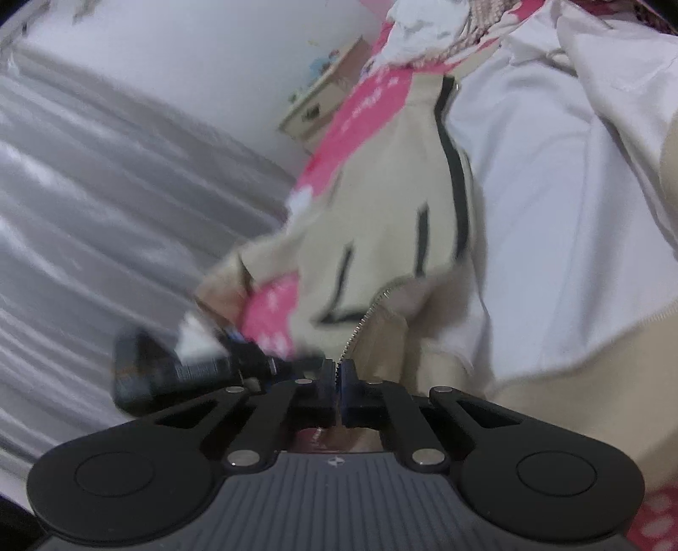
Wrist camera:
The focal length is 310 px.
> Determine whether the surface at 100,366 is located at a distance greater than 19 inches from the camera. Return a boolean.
true
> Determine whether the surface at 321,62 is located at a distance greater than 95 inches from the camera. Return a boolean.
false
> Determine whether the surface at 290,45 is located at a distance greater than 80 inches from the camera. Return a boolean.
false
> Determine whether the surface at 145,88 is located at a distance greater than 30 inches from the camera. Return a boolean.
true
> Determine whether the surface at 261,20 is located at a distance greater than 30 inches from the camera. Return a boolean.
true
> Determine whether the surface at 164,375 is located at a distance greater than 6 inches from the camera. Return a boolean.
true
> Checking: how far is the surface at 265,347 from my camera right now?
About 18.3 inches.
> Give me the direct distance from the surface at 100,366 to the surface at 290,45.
Just about 74.6 inches.
